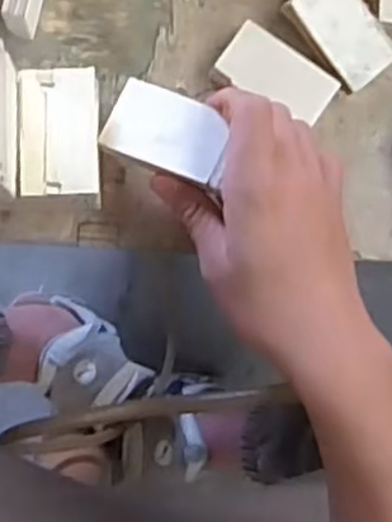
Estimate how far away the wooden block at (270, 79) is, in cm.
50.4
